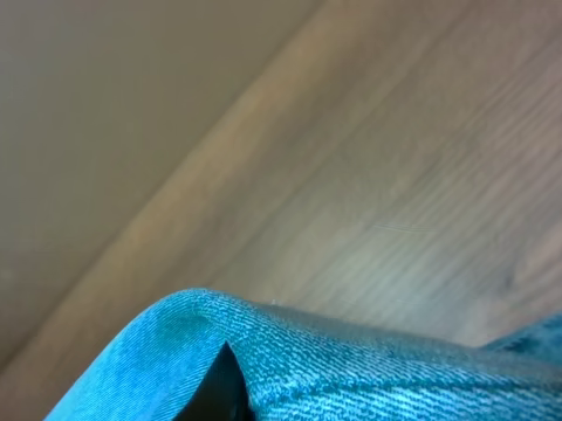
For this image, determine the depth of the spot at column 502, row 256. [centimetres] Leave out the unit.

31.7

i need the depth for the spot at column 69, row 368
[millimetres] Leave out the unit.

506

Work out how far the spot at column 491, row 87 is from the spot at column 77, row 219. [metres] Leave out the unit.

0.502

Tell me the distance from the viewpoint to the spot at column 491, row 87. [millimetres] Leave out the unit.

362

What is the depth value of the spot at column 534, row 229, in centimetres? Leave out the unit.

31.2

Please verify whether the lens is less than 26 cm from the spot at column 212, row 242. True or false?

false

